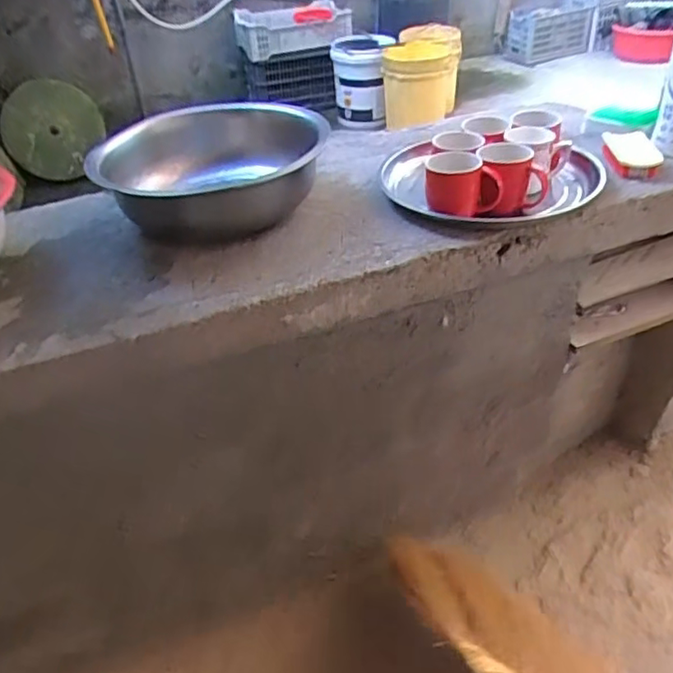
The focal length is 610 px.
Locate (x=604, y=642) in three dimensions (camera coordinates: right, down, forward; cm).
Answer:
(48.2, 55.1, 109.3)

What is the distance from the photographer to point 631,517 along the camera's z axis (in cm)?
123.4

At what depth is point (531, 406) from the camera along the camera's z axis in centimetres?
113.5

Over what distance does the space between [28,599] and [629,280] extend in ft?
3.70

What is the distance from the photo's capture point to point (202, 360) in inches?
31.07

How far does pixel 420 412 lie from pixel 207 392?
37.8cm

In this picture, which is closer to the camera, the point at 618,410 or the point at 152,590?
the point at 152,590

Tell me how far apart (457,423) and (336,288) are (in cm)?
41.8

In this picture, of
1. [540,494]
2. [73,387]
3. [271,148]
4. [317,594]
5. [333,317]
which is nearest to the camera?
[73,387]

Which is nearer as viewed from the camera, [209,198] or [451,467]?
[209,198]

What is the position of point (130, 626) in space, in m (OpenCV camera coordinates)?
(-0.364, 0.512, 1.071)

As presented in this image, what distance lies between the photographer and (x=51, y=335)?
0.76 metres

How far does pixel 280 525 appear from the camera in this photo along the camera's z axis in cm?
106.3

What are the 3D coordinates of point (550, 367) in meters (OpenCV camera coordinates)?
(0.386, 0.056, 1.093)

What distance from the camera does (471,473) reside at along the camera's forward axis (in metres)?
1.17

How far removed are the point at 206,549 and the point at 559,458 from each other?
0.83 m

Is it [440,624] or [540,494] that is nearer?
[440,624]

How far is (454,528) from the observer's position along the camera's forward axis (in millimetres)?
1246

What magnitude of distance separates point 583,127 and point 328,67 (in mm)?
1764

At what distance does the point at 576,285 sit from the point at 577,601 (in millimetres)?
619

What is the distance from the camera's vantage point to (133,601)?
3.432 ft

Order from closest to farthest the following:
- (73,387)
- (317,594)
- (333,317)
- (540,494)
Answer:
(73,387) → (333,317) → (317,594) → (540,494)

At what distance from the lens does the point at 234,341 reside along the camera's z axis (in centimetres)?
79.0
